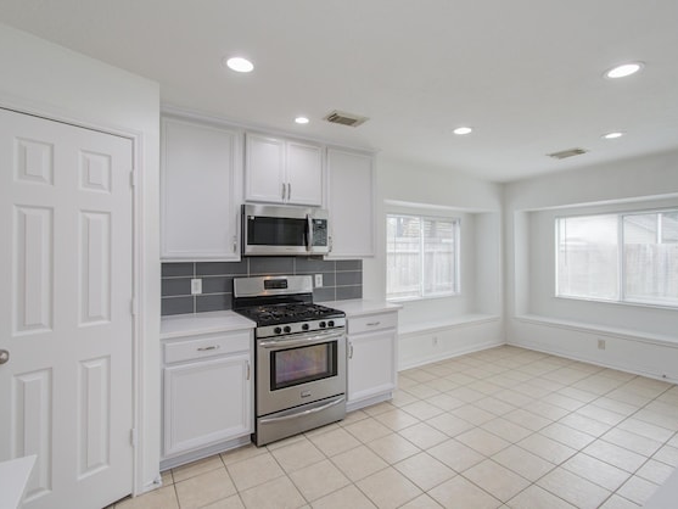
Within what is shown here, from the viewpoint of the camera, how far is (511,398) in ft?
11.3

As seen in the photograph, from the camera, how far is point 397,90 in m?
2.34

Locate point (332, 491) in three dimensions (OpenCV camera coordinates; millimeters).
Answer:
(-36, 1437, 2132)

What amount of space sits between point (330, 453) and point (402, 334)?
6.58 feet

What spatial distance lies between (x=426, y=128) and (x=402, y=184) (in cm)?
124

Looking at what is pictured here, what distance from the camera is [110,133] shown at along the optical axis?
78.6 inches

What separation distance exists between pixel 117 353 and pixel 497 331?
5052 mm

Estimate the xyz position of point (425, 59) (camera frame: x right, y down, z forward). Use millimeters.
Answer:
(482, -1087, 1947)

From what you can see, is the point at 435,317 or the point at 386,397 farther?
the point at 435,317

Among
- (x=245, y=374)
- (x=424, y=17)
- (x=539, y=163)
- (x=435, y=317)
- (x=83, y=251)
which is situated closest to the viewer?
(x=424, y=17)

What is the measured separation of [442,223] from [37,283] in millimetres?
4697

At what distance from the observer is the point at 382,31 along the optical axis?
1702 millimetres

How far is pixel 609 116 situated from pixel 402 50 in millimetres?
1980

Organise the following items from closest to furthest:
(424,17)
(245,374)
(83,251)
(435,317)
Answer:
(424,17) < (83,251) < (245,374) < (435,317)

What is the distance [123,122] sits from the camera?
6.75ft

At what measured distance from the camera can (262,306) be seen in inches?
126

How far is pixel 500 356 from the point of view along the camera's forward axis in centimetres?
487

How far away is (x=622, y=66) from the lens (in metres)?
1.99

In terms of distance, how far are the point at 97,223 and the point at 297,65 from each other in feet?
4.69

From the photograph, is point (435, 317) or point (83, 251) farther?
point (435, 317)

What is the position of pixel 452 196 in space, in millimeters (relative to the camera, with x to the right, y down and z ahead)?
(1543, -787, 4753)

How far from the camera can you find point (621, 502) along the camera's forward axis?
1995 mm
